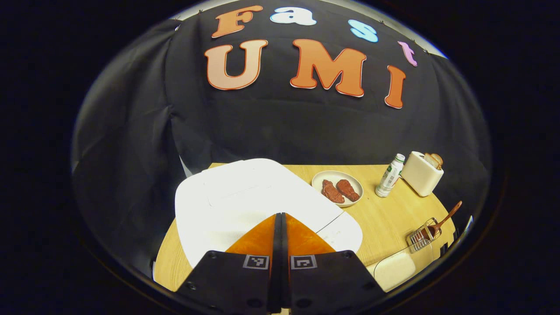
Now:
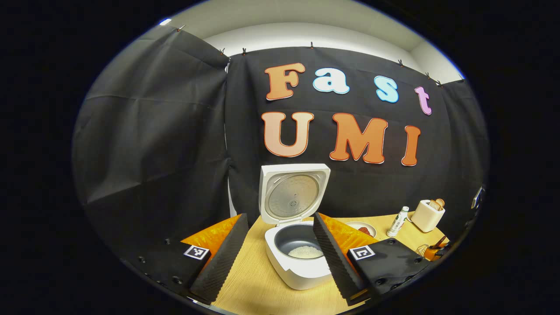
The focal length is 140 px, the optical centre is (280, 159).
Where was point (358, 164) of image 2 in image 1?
[329, 94]
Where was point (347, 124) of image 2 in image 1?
[313, 49]
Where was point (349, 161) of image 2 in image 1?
[317, 90]
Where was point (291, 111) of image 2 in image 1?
[240, 41]
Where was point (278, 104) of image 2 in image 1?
[225, 39]
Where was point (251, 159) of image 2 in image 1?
[197, 102]
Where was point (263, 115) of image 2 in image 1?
[207, 52]
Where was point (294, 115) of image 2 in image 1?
[242, 44]
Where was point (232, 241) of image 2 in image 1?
on the gripper
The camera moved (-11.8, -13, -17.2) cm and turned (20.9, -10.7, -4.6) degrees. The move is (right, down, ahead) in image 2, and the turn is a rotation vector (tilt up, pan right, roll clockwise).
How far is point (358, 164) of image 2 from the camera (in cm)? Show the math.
Same point in image 1: (329, 94)
Lens distortion: too large to triangulate
Depth by eye: about 75.0 cm
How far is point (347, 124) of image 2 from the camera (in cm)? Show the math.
Same point in image 1: (313, 49)
Lens distortion: too large to triangulate
Depth by eye: about 72.6 cm
